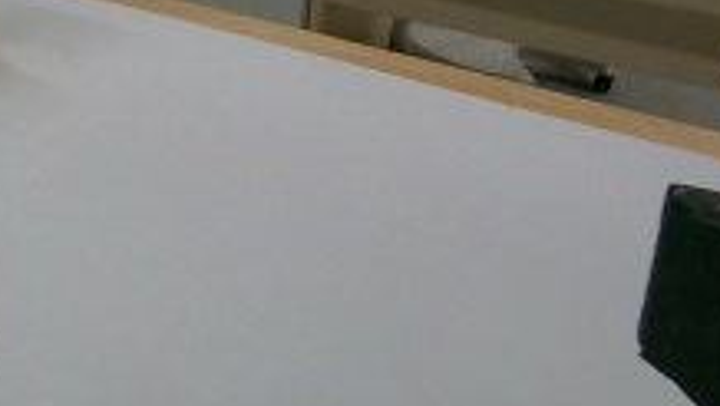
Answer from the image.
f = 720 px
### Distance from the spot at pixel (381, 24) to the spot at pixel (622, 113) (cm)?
155.5 centimetres.

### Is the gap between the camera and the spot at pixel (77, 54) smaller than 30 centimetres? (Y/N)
N.

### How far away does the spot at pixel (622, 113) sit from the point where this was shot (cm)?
48.8 centimetres.

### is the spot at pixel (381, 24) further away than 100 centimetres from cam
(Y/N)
Y.

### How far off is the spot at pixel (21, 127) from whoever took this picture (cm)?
32.9 centimetres.

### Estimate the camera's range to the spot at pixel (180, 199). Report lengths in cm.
29.6 centimetres.

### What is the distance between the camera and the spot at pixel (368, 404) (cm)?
21.9 centimetres.

